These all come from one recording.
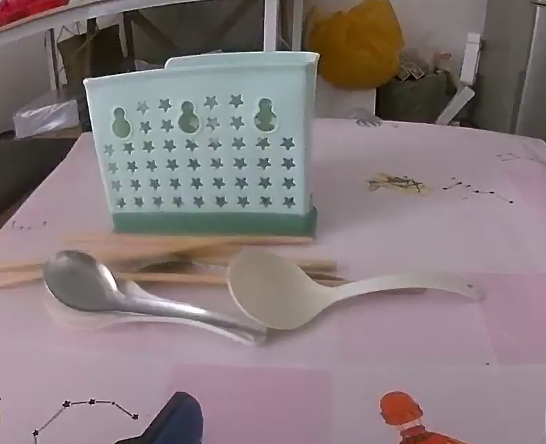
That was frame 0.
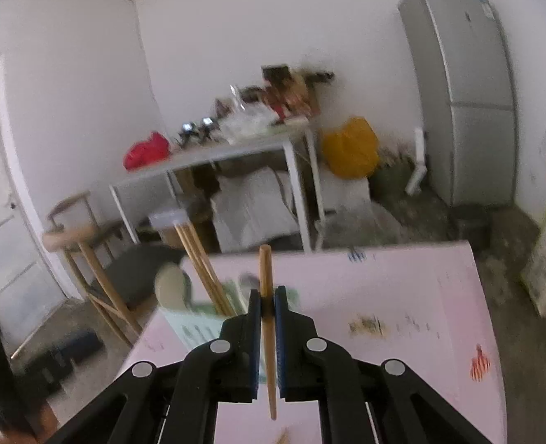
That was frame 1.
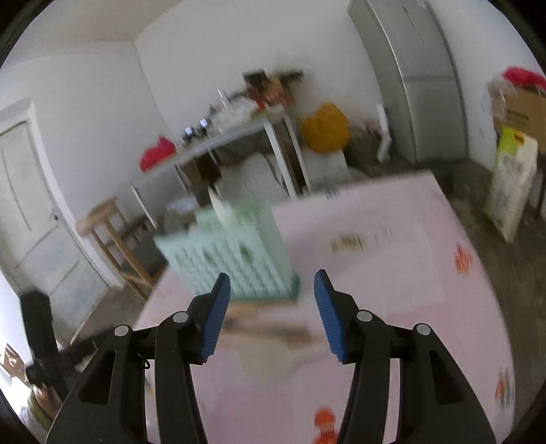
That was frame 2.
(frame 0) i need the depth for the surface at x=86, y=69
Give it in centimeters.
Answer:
180.6 cm.
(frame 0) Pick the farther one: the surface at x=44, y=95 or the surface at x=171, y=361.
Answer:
The surface at x=44, y=95.
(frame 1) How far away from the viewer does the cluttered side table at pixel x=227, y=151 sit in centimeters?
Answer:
99.5 cm.
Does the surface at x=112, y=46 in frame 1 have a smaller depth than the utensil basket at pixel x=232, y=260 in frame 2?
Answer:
No.
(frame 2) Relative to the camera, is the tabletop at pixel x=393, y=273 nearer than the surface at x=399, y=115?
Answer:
Yes.
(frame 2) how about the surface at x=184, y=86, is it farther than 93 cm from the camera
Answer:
Yes.
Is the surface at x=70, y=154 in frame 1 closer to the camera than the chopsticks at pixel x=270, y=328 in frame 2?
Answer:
No.
